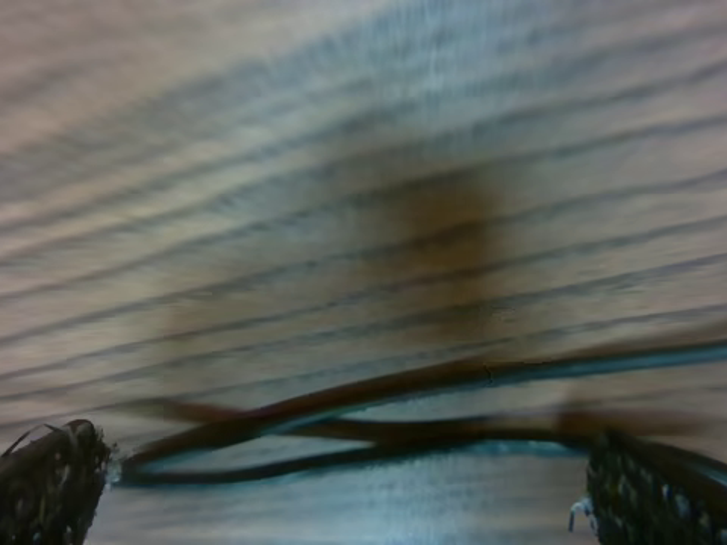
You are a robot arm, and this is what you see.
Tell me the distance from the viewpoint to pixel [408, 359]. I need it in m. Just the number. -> 0.116
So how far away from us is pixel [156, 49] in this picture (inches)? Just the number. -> 4.3
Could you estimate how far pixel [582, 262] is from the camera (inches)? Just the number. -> 4.3
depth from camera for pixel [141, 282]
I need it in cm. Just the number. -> 11.8
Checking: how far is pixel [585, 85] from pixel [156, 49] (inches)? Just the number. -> 3.7
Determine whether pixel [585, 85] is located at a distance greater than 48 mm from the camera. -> yes
